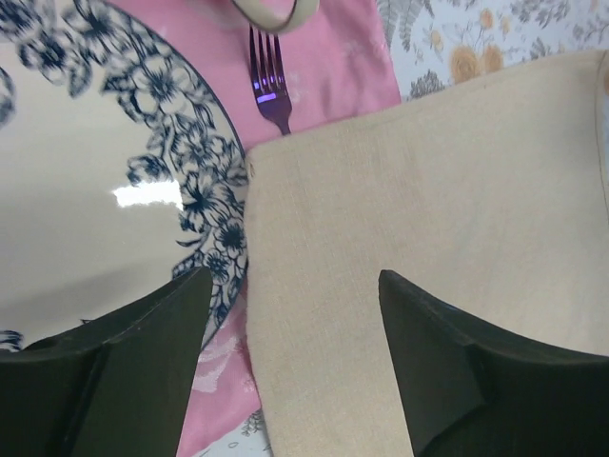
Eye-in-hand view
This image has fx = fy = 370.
To centre the cloth at pixel 468,189, which direction would be productive to pan, right or left?
right

To get the floral plate at pixel 124,178 out of the picture by the longest sideways route, do I slide it right or left?
right

